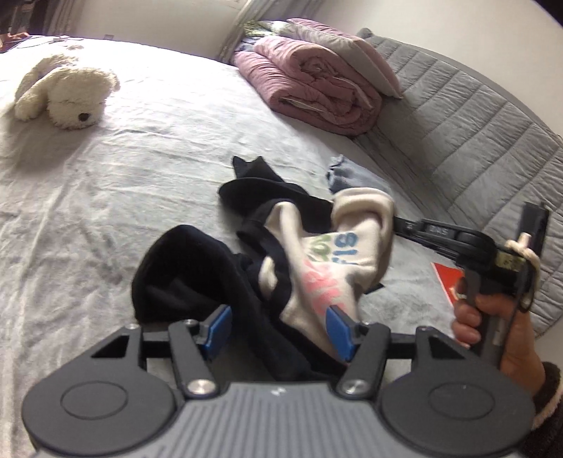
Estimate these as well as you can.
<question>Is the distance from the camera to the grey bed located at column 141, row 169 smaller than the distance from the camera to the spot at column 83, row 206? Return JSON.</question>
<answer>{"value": false}</answer>
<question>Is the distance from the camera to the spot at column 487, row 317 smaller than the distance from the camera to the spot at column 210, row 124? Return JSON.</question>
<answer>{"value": true}</answer>
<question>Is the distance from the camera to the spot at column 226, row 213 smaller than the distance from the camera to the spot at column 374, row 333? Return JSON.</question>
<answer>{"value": false}</answer>
